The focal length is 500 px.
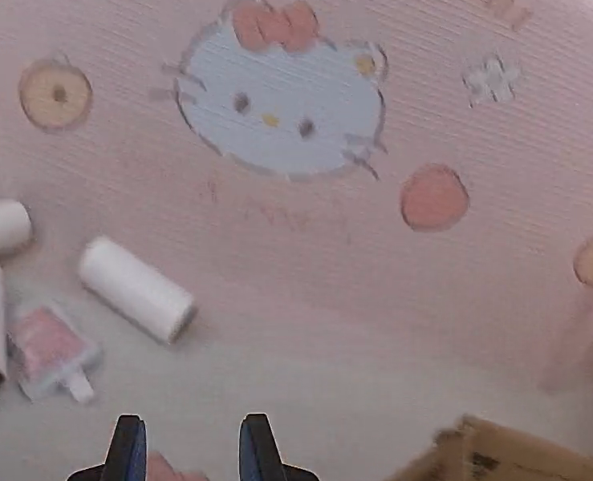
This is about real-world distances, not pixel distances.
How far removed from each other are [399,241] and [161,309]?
23.1cm

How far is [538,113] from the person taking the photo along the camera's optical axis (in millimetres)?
422

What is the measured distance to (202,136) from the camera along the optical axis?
42.2cm

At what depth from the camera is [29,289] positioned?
0.37m

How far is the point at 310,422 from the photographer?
38.6cm

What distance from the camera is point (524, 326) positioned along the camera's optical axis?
0.48 m

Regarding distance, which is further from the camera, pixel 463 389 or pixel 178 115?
pixel 463 389

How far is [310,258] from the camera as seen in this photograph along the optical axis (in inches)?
18.30

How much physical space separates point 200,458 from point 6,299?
0.20 m

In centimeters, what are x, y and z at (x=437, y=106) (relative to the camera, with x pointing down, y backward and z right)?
(-12.2, -42.4, 13.1)

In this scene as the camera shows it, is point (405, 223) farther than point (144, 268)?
Yes

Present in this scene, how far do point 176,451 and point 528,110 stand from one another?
42.5 centimetres

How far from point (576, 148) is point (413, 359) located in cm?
27.3

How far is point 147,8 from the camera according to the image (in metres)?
0.37

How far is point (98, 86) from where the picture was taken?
1.283 feet

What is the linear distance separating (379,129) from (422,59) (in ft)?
0.25

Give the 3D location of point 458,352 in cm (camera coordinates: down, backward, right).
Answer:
(11.1, -48.8, 17.3)

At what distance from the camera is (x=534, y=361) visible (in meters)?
0.49

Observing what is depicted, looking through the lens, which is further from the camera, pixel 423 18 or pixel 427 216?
pixel 427 216

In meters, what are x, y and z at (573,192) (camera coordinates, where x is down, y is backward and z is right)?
(-0.056, -0.450, 0.288)

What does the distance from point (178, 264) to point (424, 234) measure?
23.5cm
